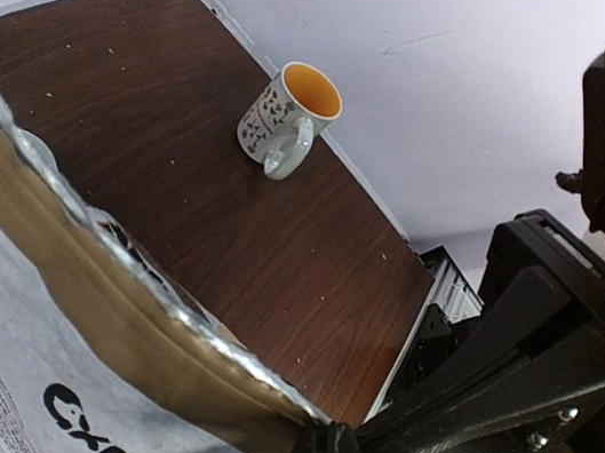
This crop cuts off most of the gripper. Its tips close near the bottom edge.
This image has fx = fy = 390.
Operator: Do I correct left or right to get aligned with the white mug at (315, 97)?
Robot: left
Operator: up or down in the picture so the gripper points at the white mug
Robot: up
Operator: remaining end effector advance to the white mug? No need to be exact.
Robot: 43 centimeters
